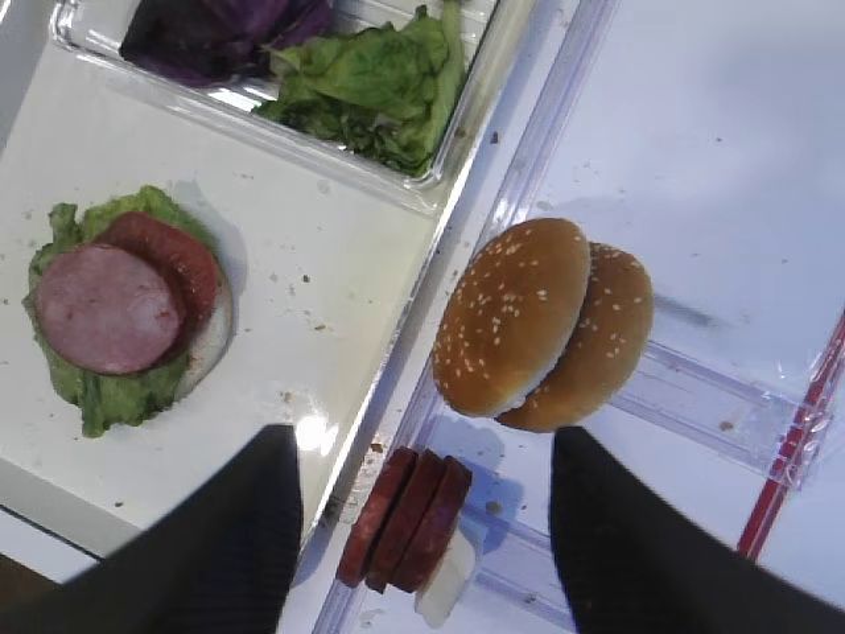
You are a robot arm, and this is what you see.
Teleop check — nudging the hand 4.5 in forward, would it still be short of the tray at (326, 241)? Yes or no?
Yes.

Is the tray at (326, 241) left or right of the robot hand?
left

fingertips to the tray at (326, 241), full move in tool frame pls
Left 1.9 in; down 0.8 in; forward 8.6 in.

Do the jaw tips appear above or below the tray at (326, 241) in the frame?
Below.

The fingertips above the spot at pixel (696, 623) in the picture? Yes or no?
Yes.

